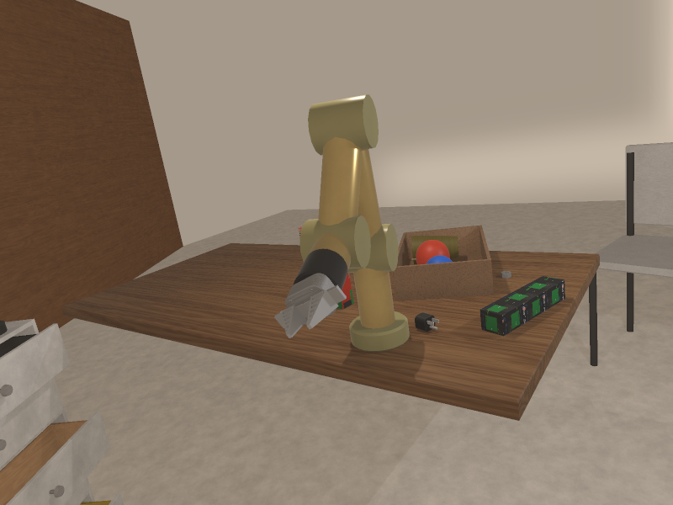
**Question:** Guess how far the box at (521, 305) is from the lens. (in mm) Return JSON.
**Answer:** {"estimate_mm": 825}

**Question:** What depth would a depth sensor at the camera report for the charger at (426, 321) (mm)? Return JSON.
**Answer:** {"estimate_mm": 857}

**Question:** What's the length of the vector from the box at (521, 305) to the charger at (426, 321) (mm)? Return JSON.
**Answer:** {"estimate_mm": 164}

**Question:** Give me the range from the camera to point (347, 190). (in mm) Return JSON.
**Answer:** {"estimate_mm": 712}

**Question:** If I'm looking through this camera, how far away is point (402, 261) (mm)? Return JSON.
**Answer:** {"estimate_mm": 1156}

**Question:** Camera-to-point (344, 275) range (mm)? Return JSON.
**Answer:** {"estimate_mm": 651}

